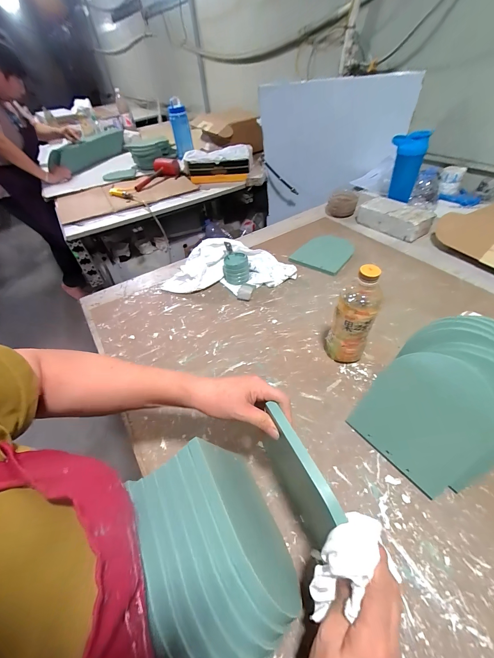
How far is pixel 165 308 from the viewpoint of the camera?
711 millimetres

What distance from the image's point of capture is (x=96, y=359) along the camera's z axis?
339mm

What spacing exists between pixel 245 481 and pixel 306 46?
171.0 cm

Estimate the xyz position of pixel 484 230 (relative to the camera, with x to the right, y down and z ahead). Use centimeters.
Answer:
(71.5, -29.8, 82.4)

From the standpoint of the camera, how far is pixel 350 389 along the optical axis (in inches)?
20.07

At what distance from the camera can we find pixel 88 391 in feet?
1.056

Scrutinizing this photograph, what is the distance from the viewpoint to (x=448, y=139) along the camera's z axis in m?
1.121

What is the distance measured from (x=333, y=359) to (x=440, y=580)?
1.096 feet

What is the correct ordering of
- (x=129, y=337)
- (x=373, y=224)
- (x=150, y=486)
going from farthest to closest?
1. (x=373, y=224)
2. (x=129, y=337)
3. (x=150, y=486)

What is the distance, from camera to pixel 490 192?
3.132ft

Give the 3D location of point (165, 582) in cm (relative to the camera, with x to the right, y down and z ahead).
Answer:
(-7.0, 21.6, 23.3)

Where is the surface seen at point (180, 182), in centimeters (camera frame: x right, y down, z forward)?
(-37.6, -82.8, 153.6)

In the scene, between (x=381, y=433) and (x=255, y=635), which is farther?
(x=381, y=433)

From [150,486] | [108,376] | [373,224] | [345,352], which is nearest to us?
[150,486]

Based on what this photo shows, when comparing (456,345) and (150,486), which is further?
(456,345)

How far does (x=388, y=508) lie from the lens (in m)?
0.373

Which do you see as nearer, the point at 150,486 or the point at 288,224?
the point at 150,486

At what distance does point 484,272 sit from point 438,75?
0.726 meters

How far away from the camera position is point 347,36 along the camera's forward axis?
106.6cm

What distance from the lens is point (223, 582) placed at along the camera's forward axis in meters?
0.233

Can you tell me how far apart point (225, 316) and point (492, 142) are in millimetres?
1333

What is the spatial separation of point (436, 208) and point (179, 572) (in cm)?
123.4

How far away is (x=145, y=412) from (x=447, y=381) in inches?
19.15
